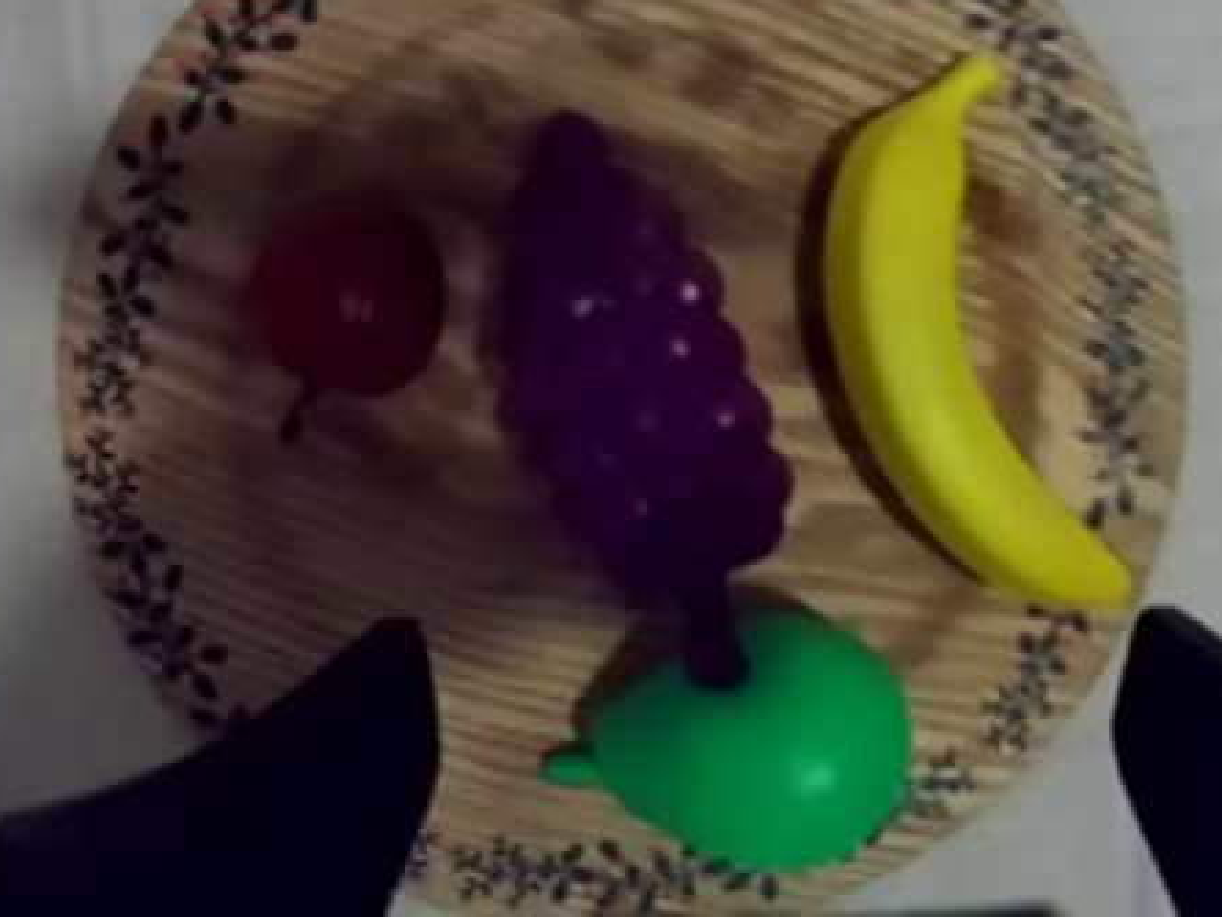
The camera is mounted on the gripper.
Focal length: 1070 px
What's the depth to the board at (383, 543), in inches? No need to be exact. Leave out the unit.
11
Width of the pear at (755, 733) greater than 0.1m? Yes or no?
No.
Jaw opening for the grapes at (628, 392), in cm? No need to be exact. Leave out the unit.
6
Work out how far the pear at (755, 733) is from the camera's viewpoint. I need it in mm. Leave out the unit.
240
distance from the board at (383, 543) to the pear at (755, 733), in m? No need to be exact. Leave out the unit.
0.11
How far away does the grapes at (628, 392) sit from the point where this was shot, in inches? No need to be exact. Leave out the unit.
9
